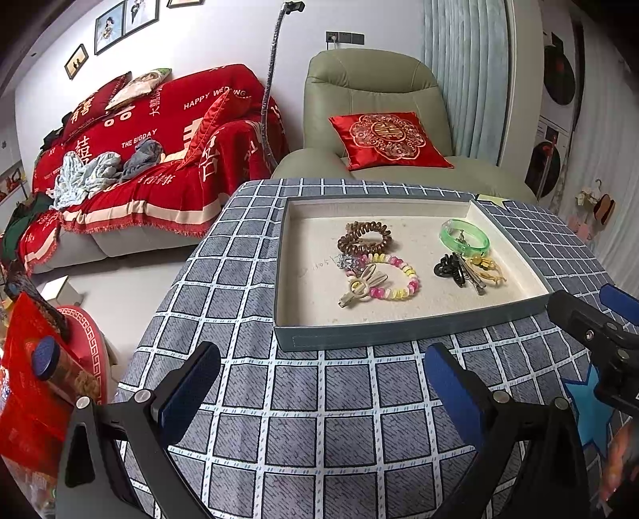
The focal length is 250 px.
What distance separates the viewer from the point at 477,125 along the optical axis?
0.896m

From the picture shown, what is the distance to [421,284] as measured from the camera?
0.788ft

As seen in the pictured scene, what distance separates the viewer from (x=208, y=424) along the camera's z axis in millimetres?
143

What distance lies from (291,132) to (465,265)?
5.046 feet

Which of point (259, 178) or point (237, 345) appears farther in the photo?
point (259, 178)

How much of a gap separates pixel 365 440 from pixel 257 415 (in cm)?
7.8

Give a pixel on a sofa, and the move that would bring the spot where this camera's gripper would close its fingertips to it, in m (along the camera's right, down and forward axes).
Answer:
(156, 189), offset (-0.683, -0.381, 0.677)

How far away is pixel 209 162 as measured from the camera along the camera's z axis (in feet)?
2.397

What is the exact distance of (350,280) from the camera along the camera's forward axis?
23.8 cm

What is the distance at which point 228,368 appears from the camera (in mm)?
180

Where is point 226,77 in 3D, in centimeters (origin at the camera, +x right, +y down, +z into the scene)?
(-55.8, -114.2, 101.6)

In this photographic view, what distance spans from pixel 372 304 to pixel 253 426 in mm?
146

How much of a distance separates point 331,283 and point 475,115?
4.217 feet

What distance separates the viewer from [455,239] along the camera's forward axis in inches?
11.71

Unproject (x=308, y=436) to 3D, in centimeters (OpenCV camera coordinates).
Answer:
(-1.0, 11.0, 14.0)

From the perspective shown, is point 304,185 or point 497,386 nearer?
point 497,386

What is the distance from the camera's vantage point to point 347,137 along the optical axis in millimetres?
891

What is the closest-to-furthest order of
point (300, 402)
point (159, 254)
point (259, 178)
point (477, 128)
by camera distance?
point (300, 402), point (259, 178), point (477, 128), point (159, 254)
